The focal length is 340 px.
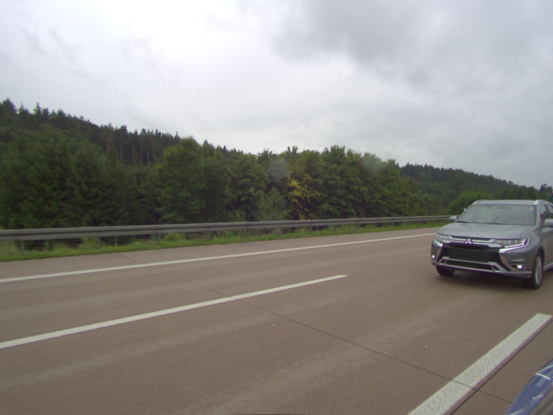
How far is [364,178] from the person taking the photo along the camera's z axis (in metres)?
66.0

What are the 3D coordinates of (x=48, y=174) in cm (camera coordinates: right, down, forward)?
(-2549, -356, 3804)

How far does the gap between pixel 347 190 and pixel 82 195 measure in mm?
42108

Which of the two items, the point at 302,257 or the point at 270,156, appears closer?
the point at 302,257

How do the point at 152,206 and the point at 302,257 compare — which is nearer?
the point at 302,257

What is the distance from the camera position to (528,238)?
20.7 feet

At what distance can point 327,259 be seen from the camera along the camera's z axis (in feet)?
31.2

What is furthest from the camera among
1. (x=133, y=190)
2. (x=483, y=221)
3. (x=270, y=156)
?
(x=270, y=156)

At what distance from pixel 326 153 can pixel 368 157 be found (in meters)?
11.1

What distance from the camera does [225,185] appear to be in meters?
48.8

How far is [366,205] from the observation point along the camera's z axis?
65.2m

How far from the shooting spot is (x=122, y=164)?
59.7m

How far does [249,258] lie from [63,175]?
39283mm

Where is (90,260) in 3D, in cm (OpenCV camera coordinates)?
(-486, 134, 890)

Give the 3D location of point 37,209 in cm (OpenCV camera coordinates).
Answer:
(-2626, 21, 3723)

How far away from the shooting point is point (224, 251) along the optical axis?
10961 millimetres

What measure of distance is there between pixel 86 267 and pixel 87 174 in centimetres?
3850

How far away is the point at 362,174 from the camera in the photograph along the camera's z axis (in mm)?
66497

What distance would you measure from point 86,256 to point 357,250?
324 inches

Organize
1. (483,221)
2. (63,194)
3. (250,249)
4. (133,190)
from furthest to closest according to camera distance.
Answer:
(133,190) > (63,194) > (250,249) > (483,221)

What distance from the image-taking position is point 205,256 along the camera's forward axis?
10015 mm

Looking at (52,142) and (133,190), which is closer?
(52,142)

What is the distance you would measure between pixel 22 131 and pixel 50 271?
44.3m
